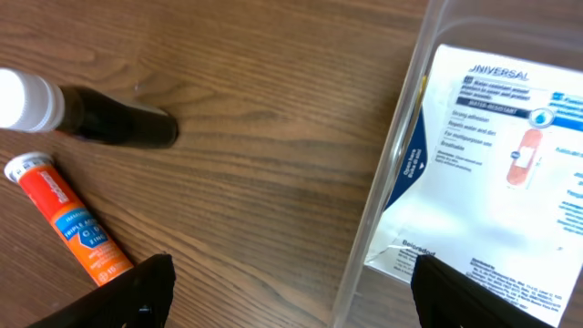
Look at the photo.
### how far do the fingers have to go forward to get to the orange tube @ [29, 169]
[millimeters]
About 152 millimeters along the axis.

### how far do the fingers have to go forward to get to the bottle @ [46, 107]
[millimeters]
About 77 millimeters along the axis.

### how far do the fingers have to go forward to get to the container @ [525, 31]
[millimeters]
About 135 millimeters along the axis.

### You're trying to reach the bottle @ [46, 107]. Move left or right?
Left, I think.

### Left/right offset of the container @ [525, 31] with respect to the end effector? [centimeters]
15.1 centimeters right.

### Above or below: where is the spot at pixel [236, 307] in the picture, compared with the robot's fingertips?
In the picture, the spot at pixel [236, 307] is below the robot's fingertips.

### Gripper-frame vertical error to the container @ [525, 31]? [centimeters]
Move 7.0 centimeters up.

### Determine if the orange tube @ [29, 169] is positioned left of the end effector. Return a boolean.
True

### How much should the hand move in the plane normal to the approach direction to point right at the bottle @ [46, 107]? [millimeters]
It's 127 millimeters left and 34 millimeters up.

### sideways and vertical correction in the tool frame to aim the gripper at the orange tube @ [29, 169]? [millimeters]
Go 223 millimeters left and 39 millimeters down.

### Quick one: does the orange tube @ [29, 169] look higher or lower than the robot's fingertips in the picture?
The orange tube @ [29, 169] is higher in the picture.

